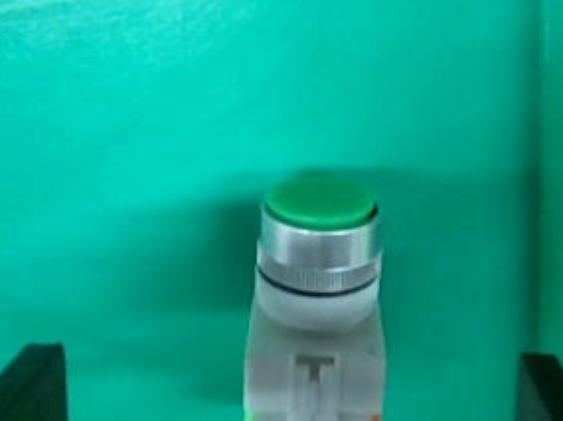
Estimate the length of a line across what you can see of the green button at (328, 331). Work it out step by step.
Actual span ~ 2.9 cm
Opposite edges: (249, 331), (382, 331)
Span in pixels = 382 - 249 = 133 px
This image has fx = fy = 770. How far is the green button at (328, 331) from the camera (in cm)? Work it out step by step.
Distance = focal length * actual span / span in pixels = 770 * 2.9 / 133 = 16.8 cm
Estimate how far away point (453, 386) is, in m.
0.206
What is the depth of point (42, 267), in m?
0.193
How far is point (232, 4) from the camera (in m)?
0.176
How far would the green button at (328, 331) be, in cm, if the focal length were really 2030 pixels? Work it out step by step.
Distance = focal length * actual span / span in pixels = 2030 * 2.9 / 133 = 44.3 cm
